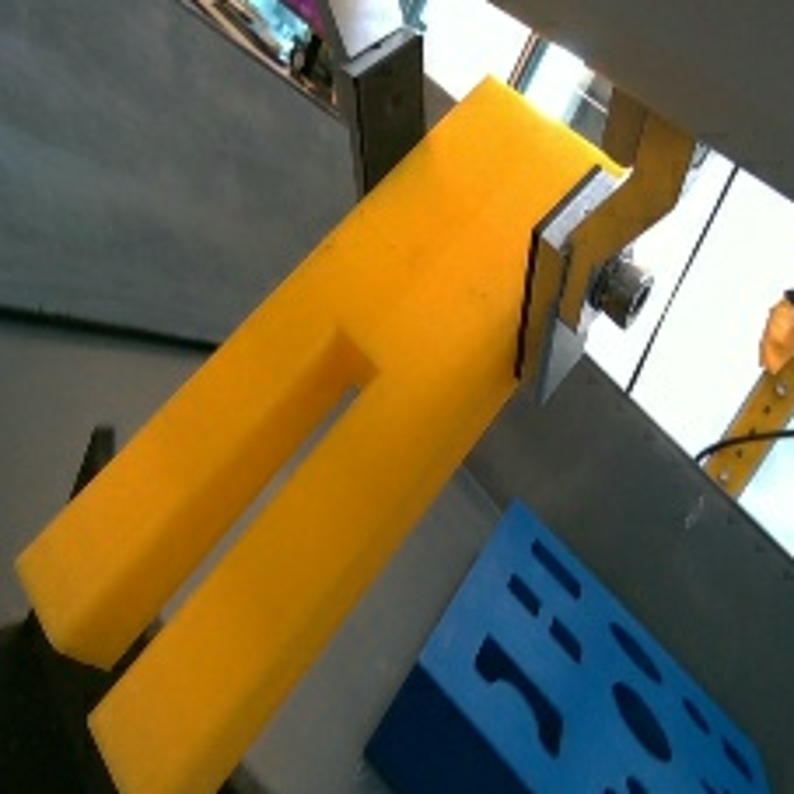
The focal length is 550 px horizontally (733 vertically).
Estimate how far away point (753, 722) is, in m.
0.45
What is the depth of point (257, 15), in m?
3.43
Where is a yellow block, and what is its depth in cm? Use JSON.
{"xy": [414, 302], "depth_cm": 12.0}
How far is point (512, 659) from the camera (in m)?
0.29
